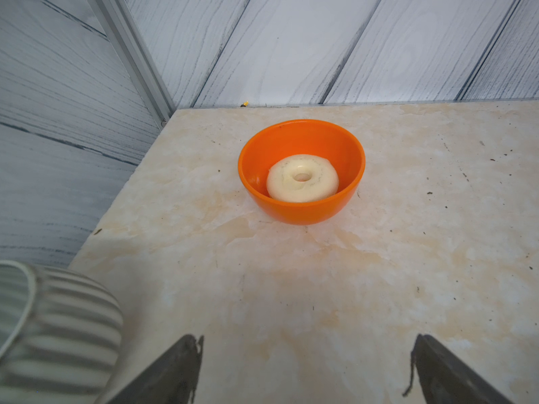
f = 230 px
Q: I want to know the distance between the gripper fingertips and the orange bowl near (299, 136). I need it in mm. Tell me briefly.
A: Distance from the fingertips to the orange bowl: 182 mm.
